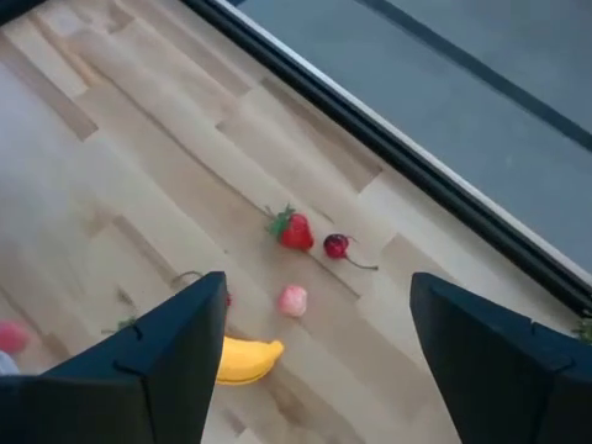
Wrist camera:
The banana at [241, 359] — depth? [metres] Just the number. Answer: 0.314
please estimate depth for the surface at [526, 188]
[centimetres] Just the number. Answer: 146.6
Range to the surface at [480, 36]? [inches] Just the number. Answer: 68.9
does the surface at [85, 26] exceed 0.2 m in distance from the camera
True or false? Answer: true
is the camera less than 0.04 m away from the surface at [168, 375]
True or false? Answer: false
